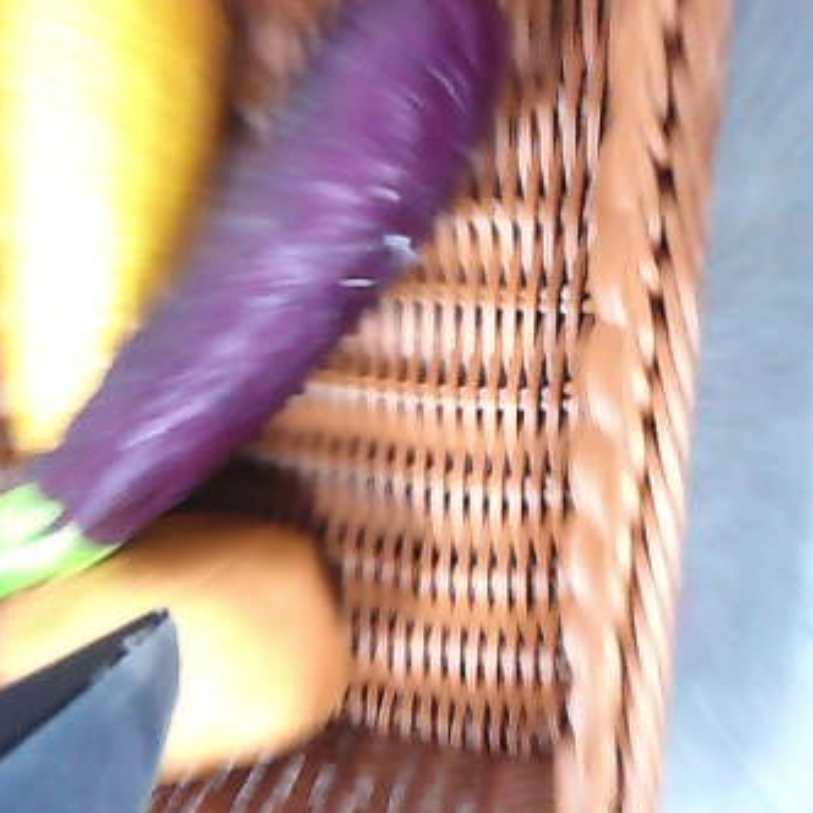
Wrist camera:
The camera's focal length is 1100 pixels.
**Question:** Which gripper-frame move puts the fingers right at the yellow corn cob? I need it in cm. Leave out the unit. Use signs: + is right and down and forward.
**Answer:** (-8.7, -6.6, 11.9)

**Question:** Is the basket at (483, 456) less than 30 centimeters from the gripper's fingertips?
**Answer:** yes

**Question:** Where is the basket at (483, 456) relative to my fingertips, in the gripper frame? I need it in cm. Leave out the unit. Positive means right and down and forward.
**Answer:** (-1.4, 3.0, 12.8)

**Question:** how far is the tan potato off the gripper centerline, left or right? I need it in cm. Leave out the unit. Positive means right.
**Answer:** -6.5

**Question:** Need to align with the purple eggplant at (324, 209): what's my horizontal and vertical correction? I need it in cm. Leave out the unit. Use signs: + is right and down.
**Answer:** (-4.1, -3.6)

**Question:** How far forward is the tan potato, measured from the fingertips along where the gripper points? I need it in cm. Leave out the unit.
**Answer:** 9.6

